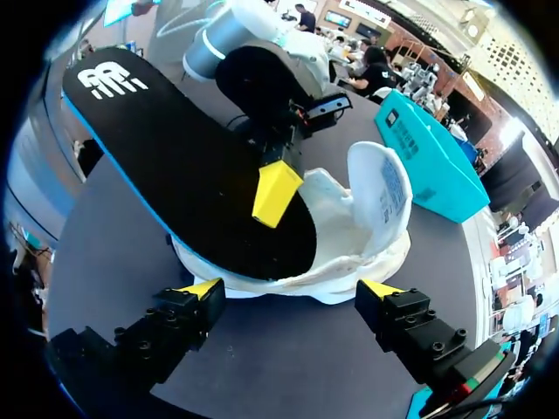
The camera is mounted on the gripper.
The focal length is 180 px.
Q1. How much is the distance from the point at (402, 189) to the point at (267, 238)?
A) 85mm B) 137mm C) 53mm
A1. A)

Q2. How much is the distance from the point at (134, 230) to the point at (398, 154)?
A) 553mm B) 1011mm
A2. A)

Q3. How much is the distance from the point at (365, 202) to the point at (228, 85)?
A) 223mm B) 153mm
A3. B)

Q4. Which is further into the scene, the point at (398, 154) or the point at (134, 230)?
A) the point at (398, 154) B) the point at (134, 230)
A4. A)

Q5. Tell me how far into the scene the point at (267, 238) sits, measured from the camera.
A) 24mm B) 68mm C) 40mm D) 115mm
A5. D)

